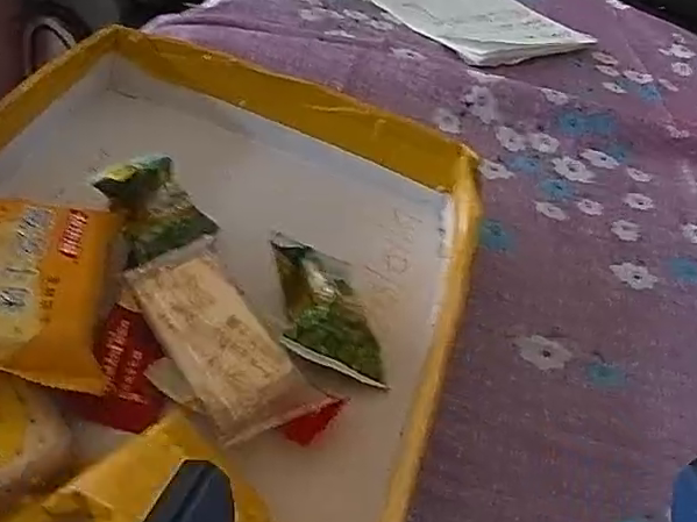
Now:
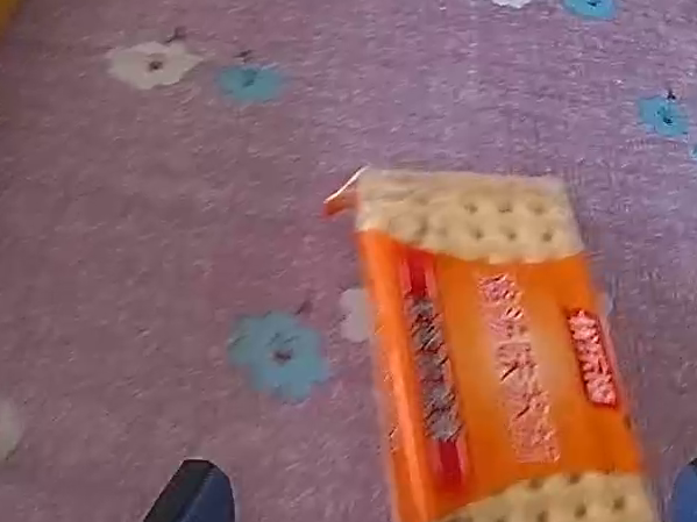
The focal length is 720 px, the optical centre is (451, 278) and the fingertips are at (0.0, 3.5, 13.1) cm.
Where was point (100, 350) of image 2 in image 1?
out of view
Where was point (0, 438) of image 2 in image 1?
out of view
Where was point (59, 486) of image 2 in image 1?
out of view
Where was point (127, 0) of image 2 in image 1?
[517, 302]
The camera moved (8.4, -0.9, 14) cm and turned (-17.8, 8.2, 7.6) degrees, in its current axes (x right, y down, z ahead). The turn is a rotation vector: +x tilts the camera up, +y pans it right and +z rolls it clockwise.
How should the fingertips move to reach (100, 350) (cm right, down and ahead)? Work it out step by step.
Match in image 1: out of view, so can't triangulate
Estimated depth ≈ 14.8 cm
Right of the camera ≈ -7.9 cm
Down from the camera ≈ 1.6 cm
Offset = (right, down, depth) - fingertips = (-7.9, 1.6, 14.8) - (0.0, 3.5, 13.1) = (-7.9, -1.9, 1.7) cm
Between the fingers? no
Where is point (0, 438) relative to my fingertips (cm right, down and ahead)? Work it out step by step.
Match in image 1: out of view, so can't triangulate
Estimated depth ≈ 12.9 cm
Right of the camera ≈ -9.6 cm
Down from the camera ≈ 3.4 cm
Offset = (right, down, depth) - fingertips = (-9.6, 3.4, 12.9) - (0.0, 3.5, 13.1) = (-9.6, -0.1, -0.2) cm
Between the fingers? no
